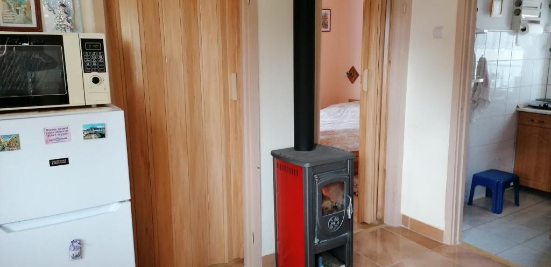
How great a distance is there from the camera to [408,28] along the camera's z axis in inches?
123

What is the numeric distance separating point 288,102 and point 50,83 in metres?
1.42

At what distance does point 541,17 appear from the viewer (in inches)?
156

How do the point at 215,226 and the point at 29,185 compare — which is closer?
the point at 29,185

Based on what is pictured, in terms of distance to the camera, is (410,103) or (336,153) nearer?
(336,153)

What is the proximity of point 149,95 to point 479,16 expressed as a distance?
117 inches

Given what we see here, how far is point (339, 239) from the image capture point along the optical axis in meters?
2.47

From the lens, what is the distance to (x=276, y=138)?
2.65 metres

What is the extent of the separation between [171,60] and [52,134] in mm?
920

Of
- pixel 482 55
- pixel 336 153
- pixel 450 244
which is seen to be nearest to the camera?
pixel 336 153

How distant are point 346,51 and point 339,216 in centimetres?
448

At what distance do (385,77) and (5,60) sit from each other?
2556 mm

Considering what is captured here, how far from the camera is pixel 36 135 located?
1.57m

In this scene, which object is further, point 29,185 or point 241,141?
point 241,141

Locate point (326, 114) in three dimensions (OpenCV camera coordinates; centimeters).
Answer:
(70, -26, 547)

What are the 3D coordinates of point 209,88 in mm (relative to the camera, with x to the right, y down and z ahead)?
(-418, -286, 2486)

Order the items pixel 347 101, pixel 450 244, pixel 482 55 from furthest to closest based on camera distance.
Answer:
pixel 347 101
pixel 482 55
pixel 450 244

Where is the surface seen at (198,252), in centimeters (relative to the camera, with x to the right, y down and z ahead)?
(-51, 79, 262)

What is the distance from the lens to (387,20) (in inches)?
125

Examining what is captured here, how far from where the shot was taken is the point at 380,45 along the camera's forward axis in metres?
3.18

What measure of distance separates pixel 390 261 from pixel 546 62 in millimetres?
3001

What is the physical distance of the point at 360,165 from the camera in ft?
11.0

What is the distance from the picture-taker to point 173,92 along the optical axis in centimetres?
238
